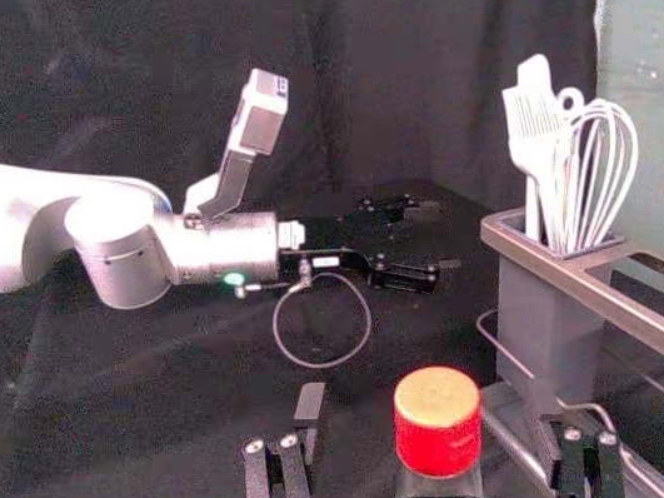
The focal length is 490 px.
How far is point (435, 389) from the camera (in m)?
0.168
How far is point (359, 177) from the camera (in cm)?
89.6
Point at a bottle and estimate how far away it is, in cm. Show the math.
Position in the image: (438, 401)
Opposite edges: (396, 433), (481, 431)
Size in pixels = sqrt((481 - 396)**2 + (433 - 431)**2) = 85 px
True size ~ 2.8 cm
Depth = focal length * true size / size in pixels = 490 * 2.8 / 85 = 16.1 cm
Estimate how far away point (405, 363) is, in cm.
43.9
